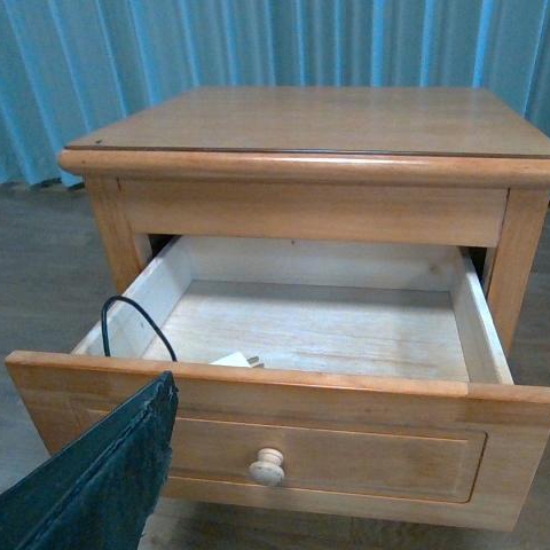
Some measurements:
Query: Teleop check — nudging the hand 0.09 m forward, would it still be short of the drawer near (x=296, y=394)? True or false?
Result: true
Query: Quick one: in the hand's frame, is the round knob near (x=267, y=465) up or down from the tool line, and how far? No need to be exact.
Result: down 0.19 m
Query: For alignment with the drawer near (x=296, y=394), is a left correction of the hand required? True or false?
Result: true
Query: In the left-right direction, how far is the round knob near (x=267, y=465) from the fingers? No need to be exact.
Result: left 0.04 m
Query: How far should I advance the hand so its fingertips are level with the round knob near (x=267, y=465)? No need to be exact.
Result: 0.13 m
